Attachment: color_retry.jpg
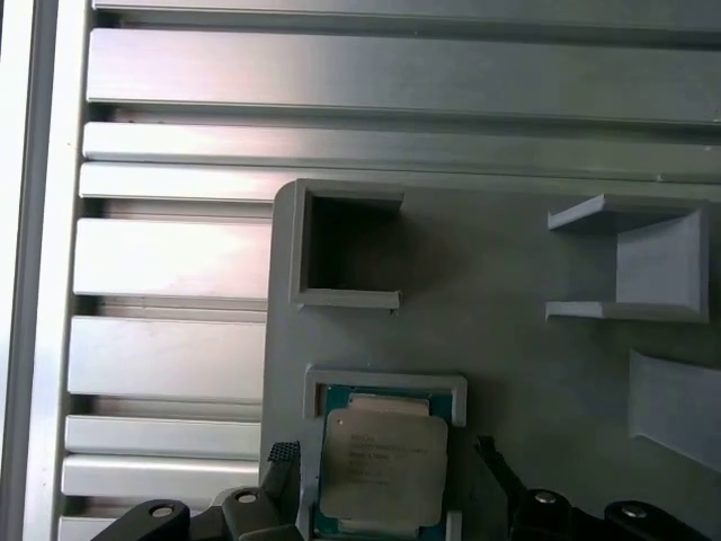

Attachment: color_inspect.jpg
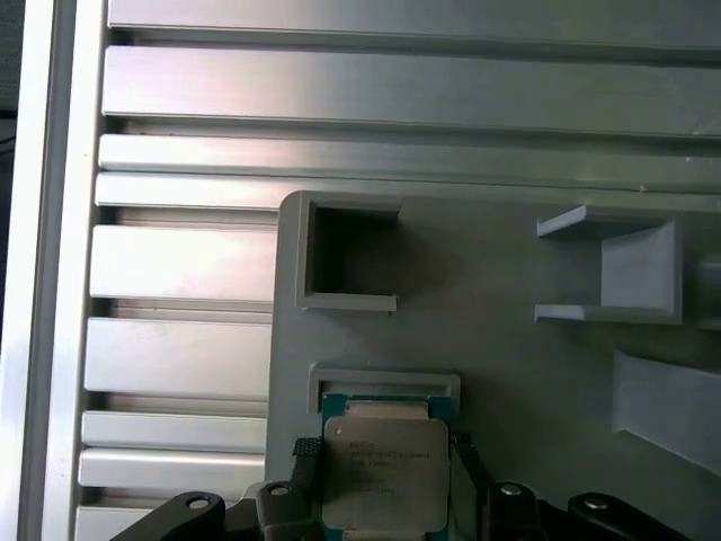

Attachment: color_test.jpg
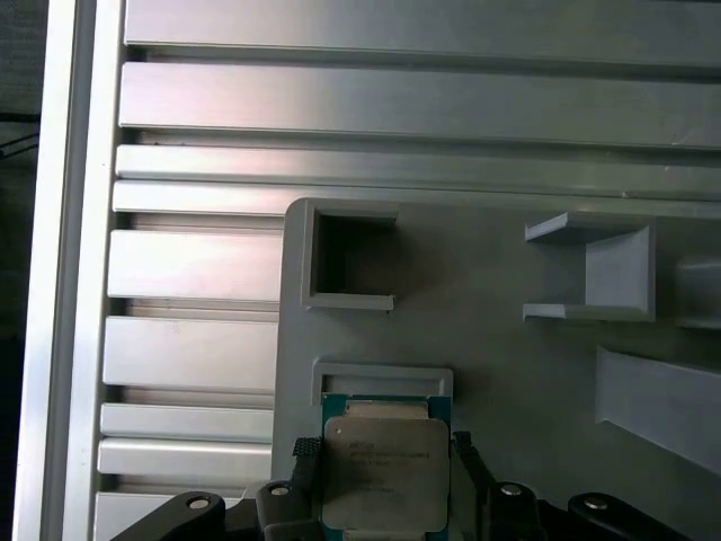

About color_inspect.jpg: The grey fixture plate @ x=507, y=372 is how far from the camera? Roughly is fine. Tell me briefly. Roughly 0.18m.
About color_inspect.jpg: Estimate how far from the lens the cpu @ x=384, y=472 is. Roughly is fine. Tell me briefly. The cpu @ x=384, y=472 sits about 0.15m away.
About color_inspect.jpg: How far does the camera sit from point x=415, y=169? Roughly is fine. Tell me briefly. Approximately 0.19m.
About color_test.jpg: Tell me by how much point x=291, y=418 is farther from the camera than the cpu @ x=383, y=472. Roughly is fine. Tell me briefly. Looks like 0.04m.
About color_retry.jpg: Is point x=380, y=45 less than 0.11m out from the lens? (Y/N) N.
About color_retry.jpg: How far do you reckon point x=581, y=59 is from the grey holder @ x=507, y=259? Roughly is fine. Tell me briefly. approx 0.09m
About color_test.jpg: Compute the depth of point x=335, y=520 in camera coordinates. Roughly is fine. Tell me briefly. I'd estimate 0.15m.
